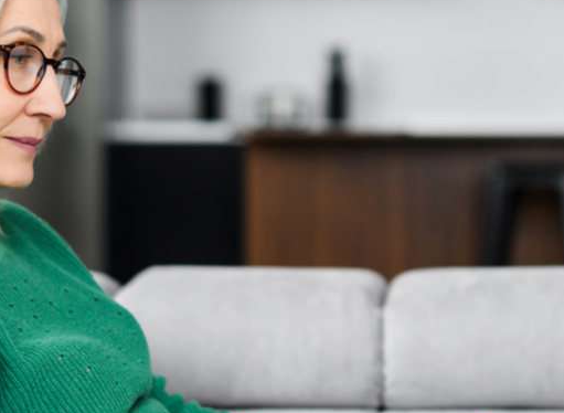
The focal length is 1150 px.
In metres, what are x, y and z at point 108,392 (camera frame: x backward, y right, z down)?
(-1.24, -0.19, 0.20)

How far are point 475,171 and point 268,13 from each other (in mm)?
1656

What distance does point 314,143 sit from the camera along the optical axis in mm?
4967

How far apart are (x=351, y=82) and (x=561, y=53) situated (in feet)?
3.57

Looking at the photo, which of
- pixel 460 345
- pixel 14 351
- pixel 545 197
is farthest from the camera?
pixel 545 197

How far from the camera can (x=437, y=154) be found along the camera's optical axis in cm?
498

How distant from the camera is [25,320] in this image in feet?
4.14

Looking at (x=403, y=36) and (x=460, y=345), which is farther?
(x=403, y=36)

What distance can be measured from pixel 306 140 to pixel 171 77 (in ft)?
4.73

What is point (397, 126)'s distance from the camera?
5444mm

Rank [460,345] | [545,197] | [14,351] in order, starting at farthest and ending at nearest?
[545,197] > [460,345] > [14,351]

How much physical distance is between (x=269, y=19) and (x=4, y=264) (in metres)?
4.88

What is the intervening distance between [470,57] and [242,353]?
173 inches

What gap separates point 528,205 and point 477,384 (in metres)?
3.28

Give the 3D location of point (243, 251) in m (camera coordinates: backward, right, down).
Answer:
(-5.59, -0.19, 0.22)

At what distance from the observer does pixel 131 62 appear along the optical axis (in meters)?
6.16

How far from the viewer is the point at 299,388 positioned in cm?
182

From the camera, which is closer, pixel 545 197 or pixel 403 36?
pixel 545 197

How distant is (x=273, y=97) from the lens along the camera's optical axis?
5.61 meters

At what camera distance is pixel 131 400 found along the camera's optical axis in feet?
4.22

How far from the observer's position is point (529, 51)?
233 inches

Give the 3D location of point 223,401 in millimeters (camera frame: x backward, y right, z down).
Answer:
(-1839, -94, 313)

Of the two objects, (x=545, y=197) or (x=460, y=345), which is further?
(x=545, y=197)
